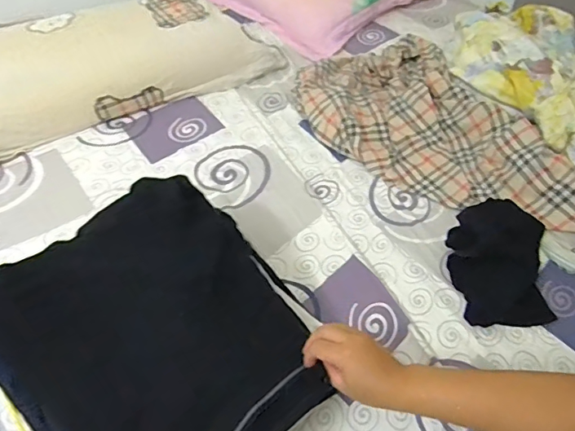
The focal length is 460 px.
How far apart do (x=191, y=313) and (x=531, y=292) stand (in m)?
0.49

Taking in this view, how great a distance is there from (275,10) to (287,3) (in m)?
0.04

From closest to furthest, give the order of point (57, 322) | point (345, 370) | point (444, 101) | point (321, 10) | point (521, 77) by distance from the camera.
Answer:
point (345, 370) → point (57, 322) → point (521, 77) → point (444, 101) → point (321, 10)

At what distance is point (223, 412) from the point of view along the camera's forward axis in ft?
1.77

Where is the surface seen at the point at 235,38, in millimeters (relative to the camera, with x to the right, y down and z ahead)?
(-113, -398, 1078)

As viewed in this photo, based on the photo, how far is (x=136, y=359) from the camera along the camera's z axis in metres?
0.55

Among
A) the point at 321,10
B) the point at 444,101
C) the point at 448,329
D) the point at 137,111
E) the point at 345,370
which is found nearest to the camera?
the point at 345,370

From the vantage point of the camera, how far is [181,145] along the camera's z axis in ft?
3.12

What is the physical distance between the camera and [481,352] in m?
0.61

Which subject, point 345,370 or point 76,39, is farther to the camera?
point 76,39

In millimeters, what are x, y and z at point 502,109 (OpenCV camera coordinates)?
(407, -201, 835)

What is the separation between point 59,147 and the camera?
3.148 feet

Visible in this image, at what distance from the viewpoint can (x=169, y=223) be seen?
0.61 m

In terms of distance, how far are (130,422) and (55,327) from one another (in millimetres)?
130

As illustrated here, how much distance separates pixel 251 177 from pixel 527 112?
52.8 cm

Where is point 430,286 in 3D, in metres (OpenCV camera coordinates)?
(0.218, 0.108, 0.685)

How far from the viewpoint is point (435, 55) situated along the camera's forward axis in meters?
0.99

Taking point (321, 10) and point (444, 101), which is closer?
point (444, 101)

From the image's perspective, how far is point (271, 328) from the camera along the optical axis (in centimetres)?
58.1

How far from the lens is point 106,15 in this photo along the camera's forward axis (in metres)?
1.17

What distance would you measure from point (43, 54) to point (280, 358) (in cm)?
84.0

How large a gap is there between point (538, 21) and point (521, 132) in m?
0.44

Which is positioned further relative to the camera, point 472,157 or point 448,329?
point 472,157
